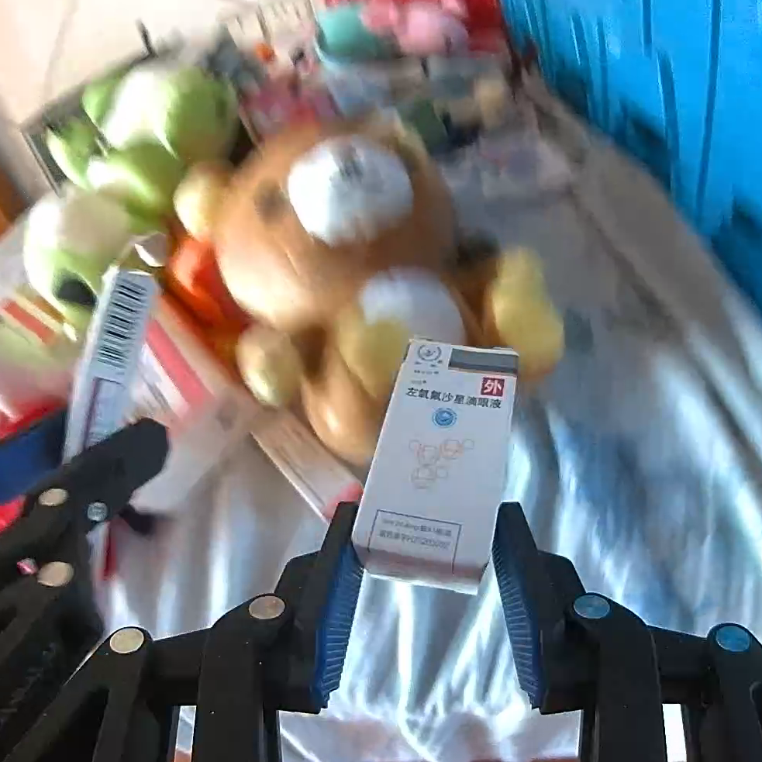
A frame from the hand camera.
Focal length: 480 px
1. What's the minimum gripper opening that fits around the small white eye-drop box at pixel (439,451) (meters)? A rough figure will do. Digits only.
0.03
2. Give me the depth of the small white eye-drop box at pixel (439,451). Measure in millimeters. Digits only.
113
